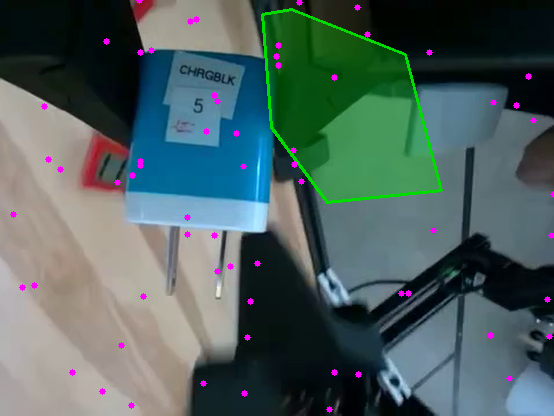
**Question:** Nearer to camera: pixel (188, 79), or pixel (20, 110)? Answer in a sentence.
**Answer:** Pixel (188, 79) is in front.

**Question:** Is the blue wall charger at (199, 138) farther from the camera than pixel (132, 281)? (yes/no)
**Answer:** No

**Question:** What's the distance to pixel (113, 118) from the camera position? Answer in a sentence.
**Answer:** It's roughly 76 mm from the lens.

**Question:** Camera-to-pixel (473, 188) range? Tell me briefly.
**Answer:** Roughly 2197 mm from the viewpoint.

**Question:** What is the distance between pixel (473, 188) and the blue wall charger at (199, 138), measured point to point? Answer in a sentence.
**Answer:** The distance is about 2400 mm.

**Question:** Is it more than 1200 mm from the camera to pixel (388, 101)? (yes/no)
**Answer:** Yes

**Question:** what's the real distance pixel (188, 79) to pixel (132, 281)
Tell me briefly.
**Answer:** About 260 mm apart.

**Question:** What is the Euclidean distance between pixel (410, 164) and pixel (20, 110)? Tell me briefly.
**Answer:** 1792 mm or so.

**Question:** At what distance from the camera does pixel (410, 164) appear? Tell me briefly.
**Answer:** About 1822 mm.

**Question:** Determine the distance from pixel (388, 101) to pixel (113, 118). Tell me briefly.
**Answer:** Just about 1655 mm.

